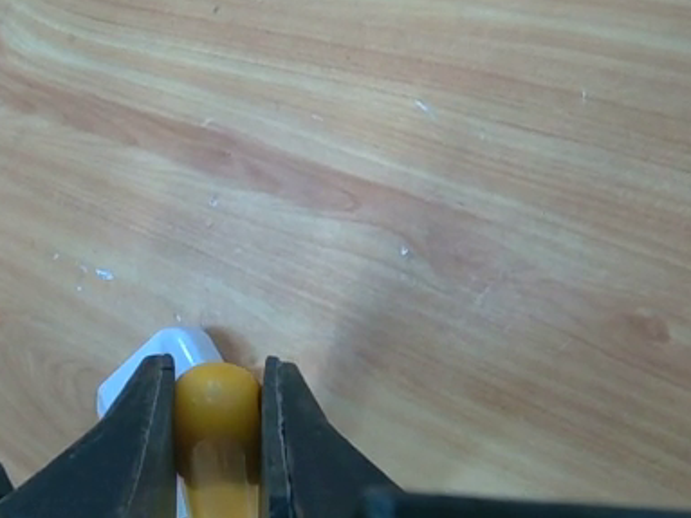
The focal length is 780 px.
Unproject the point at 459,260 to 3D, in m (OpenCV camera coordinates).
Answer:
(0.029, 0.001, 0.215)

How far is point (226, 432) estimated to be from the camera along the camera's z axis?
121mm

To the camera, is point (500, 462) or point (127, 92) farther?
point (127, 92)

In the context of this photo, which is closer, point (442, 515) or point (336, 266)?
point (442, 515)

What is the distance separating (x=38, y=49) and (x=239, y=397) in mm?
232

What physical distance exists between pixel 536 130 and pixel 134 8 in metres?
0.15

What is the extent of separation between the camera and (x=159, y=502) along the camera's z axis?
0.09 metres

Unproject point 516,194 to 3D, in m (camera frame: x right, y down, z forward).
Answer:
(0.043, -0.016, 0.210)

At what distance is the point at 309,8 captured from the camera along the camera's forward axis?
24.3cm

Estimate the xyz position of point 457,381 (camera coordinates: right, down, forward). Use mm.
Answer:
(29, 33, 213)

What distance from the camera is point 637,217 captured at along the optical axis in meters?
0.20

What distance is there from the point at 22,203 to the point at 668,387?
23.4cm

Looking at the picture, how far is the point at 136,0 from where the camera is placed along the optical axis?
277 mm

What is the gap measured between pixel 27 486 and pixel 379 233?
15.5 cm

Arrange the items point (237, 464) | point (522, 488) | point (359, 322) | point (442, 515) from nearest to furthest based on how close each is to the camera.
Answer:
point (442, 515) < point (237, 464) < point (522, 488) < point (359, 322)

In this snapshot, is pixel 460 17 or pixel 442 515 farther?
pixel 460 17

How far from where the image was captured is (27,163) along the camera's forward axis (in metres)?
0.30

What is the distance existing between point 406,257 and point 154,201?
96 millimetres

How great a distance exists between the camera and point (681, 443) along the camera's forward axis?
189 millimetres

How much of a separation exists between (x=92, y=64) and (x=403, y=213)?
140 millimetres

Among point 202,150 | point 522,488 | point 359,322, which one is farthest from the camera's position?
point 202,150

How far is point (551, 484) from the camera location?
200 millimetres

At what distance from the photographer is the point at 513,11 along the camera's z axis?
215 millimetres
